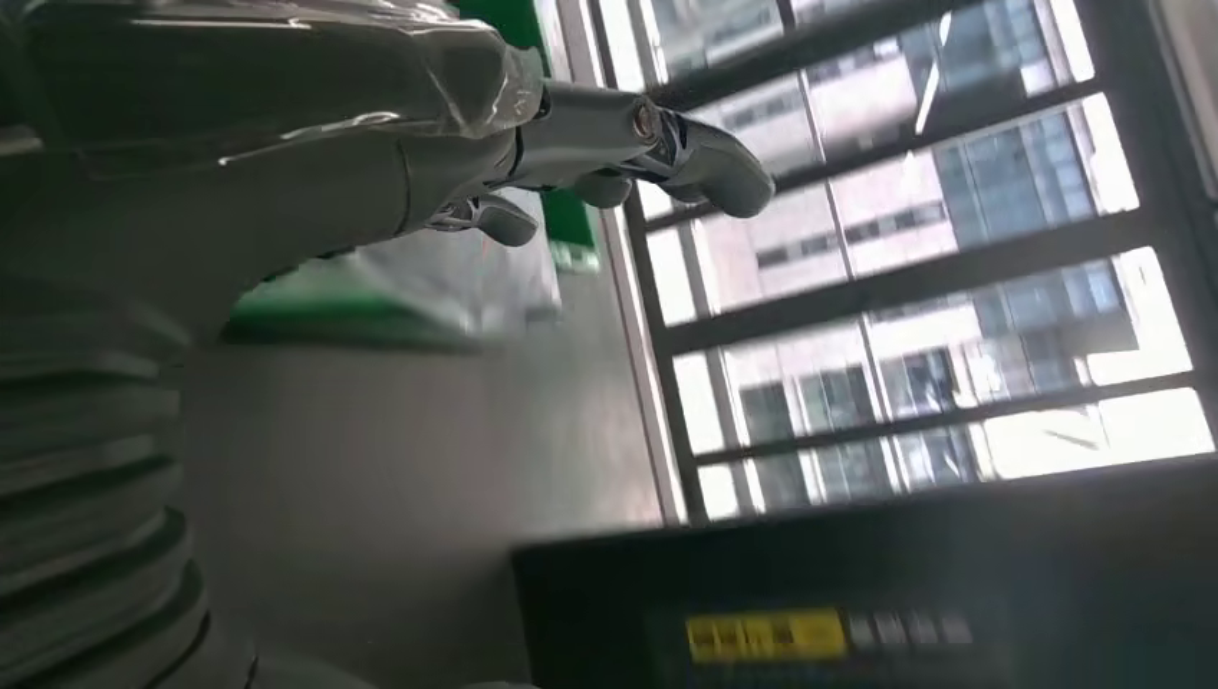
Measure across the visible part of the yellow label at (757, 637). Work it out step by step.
Physical size ~ 9.3 cm
Opposite edges: (688, 641), (843, 633)
Size in the image = sqrt((843 - 688)**2 + (641 - 633)**2) = 155 px
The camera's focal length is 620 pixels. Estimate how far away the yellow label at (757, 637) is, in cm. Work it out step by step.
Distance from the camera = focal length * physical size / size in the image = 620 * 9.3 / 155 = 37.2 cm
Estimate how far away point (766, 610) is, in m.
0.37
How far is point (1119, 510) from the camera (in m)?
0.31
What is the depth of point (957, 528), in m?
0.34
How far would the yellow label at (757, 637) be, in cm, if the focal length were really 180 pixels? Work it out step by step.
Distance from the camera = focal length * physical size / size in the image = 180 * 9.3 / 155 = 10.8 cm
